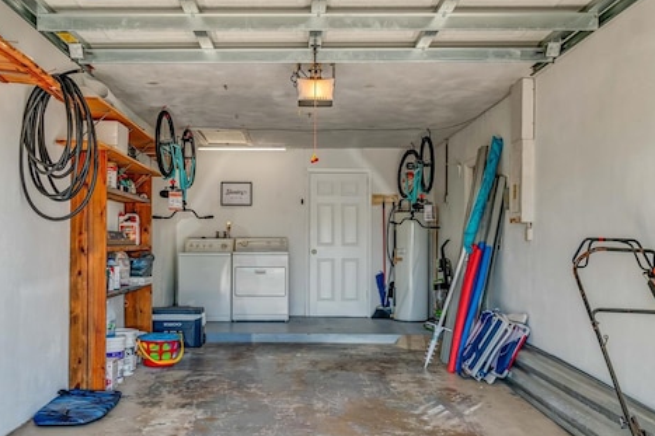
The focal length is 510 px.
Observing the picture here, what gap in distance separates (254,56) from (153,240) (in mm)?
3271

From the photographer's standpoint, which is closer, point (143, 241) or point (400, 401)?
point (400, 401)

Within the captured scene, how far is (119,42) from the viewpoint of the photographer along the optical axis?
140 inches

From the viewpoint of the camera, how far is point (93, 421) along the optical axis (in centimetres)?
306

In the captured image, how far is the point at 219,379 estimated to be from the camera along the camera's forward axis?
13.6ft

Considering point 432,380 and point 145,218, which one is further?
point 145,218

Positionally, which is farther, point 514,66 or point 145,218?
point 145,218

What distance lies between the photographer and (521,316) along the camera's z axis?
13.6 ft

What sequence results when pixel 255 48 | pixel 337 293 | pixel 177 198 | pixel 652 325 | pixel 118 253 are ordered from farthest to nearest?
pixel 337 293 → pixel 177 198 → pixel 118 253 → pixel 255 48 → pixel 652 325

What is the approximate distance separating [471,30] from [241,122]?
298 cm

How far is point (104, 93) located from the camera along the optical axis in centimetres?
357

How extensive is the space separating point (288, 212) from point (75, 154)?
4.36 m

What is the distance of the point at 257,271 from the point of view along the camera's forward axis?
6.46 meters

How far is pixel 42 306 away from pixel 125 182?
175 cm

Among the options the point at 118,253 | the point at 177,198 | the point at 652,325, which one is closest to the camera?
the point at 652,325

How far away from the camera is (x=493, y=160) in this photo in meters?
4.72

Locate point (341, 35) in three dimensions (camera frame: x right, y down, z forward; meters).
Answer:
(0.09, -1.20, 3.44)

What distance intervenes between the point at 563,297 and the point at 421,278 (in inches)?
126

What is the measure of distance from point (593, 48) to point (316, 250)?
4.58 meters

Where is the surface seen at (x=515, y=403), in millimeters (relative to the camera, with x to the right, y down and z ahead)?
(1346, 1330, 3666)

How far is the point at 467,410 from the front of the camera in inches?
138

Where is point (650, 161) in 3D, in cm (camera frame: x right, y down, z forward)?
(163, -28, 266)

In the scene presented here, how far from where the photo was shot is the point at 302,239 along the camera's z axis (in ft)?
23.7
